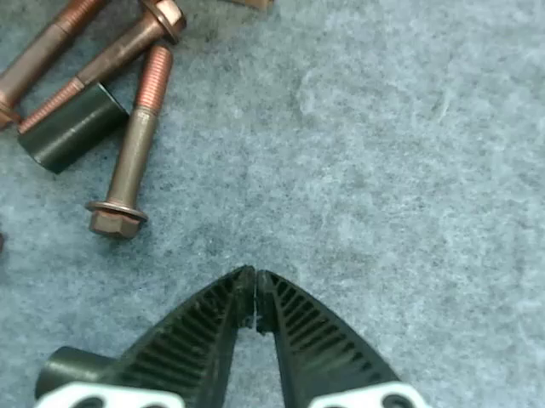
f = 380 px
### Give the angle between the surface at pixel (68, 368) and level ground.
35°

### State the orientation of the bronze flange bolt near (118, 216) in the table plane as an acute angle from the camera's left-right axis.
85°

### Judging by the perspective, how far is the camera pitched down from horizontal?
80°

